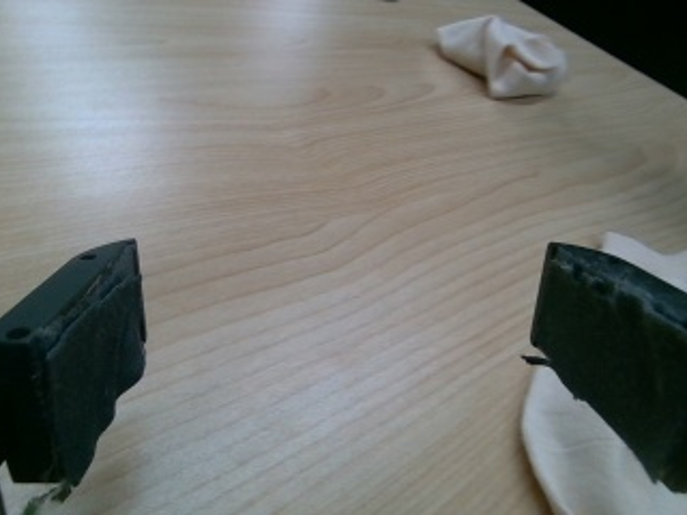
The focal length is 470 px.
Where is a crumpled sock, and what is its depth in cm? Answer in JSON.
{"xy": [503, 54], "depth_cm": 31.9}
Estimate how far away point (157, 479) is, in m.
0.10
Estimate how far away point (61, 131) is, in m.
0.18
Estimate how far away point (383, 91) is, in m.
0.29
